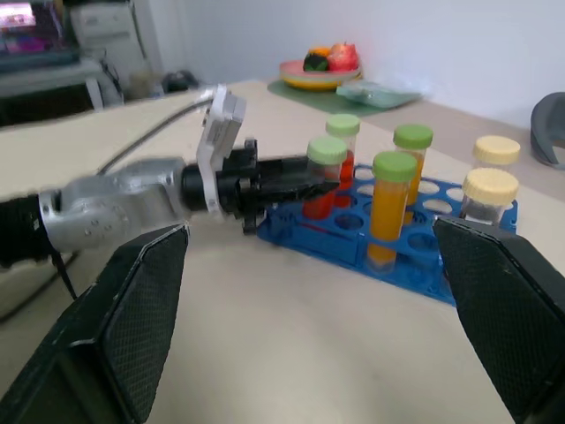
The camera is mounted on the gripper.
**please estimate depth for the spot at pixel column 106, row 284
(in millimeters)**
65 millimeters

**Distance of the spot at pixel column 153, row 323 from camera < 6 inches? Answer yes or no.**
Yes

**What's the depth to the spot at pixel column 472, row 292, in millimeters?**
81 millimeters

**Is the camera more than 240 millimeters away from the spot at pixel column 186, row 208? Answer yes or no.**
Yes

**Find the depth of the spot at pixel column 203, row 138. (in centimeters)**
27 centimeters

